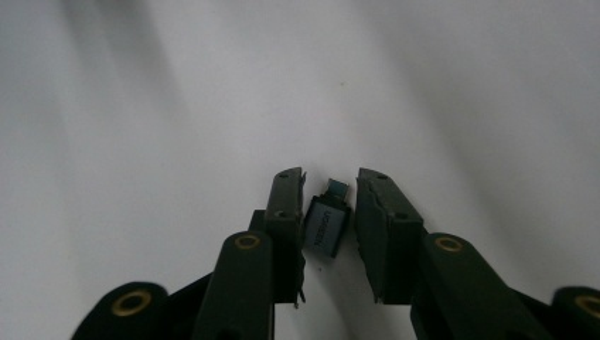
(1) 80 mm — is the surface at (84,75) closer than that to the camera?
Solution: no
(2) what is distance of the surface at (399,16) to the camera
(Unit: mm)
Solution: ~136 mm
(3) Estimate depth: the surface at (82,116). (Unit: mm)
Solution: ~137 mm
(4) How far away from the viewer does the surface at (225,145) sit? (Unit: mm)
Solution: ~127 mm
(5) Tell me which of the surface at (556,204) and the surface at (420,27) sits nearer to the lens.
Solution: the surface at (556,204)
